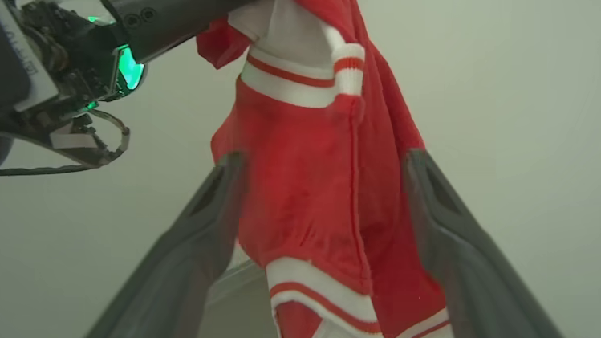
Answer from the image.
farther item, the point at (183, 66) vs the point at (395, 29):
the point at (183, 66)
lens-to-point at (598, 265) distance:
0.42 m
closest to lens, the point at (184, 172) or the point at (562, 269):
the point at (562, 269)
the point at (494, 26) depth:
0.45 m
the point at (579, 79) range from camera:
0.39 m
est. distance the point at (598, 265) to the point at (494, 26):
0.31 m
